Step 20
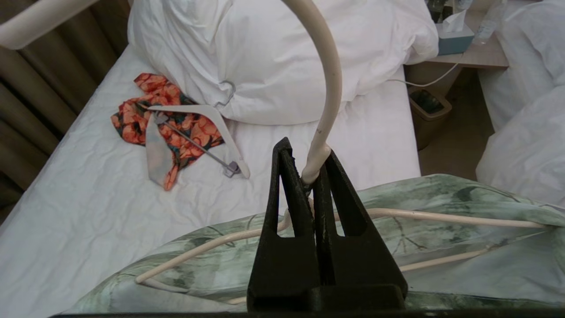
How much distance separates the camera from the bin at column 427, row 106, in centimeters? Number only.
145.2
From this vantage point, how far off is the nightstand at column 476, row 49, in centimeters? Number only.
128.3
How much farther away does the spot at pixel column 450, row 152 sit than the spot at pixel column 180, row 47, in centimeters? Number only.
59.6
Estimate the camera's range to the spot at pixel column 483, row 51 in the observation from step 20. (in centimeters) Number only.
127.6
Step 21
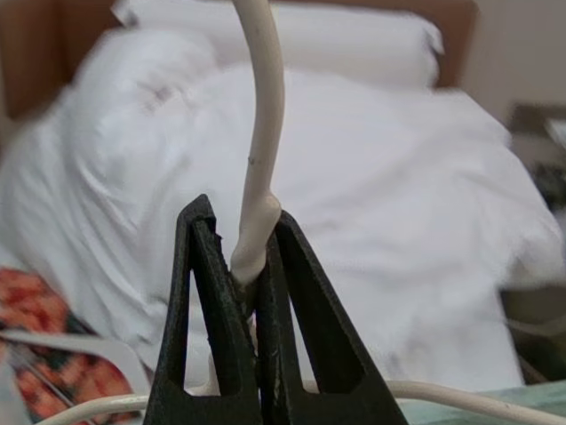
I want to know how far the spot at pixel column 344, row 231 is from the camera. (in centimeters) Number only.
92.8
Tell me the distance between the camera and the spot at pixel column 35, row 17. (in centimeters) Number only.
142.5
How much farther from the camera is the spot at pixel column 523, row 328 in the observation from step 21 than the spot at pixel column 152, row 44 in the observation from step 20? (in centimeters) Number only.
45.1
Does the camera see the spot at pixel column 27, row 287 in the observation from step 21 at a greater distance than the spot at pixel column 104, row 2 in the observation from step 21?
No
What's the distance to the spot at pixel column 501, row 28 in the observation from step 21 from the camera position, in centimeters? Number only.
153.0
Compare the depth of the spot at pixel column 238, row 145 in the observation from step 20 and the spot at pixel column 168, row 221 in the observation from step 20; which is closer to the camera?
spot at pixel column 168, row 221 in the observation from step 20
